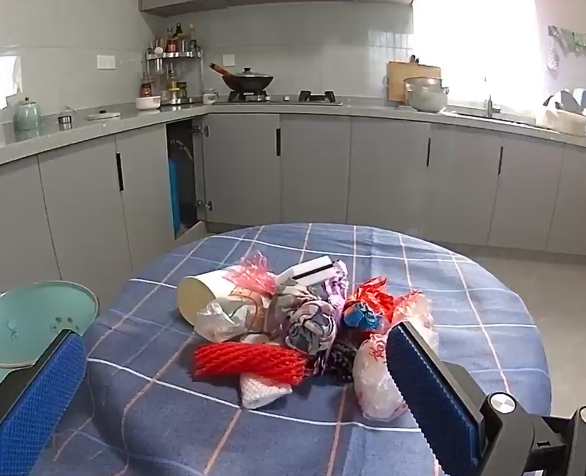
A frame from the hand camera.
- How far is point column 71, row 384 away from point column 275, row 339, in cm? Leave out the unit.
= 29.3
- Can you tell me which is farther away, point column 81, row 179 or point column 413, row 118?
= point column 413, row 118
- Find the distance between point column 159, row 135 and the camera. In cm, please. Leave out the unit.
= 154.4
